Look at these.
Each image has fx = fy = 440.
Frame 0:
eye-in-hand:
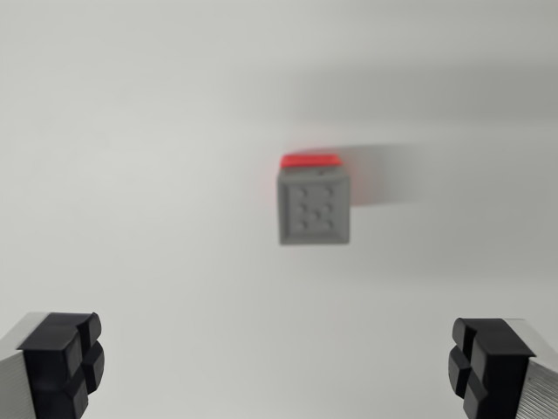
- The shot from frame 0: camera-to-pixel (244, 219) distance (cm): 44.3
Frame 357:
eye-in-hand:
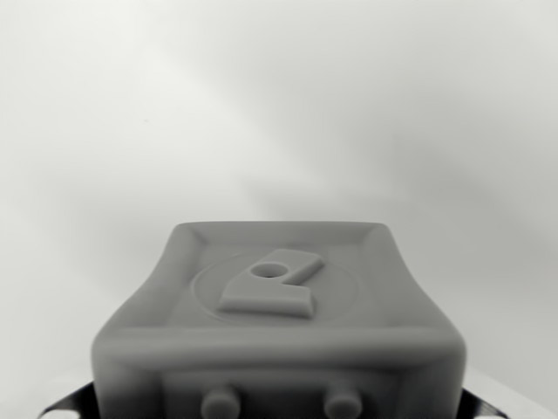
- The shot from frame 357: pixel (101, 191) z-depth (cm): 17.5
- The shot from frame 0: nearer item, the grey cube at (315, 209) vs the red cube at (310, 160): grey cube
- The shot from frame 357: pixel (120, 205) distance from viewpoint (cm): 17.6
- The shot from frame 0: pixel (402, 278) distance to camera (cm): 45.2
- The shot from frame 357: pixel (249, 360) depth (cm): 7.3
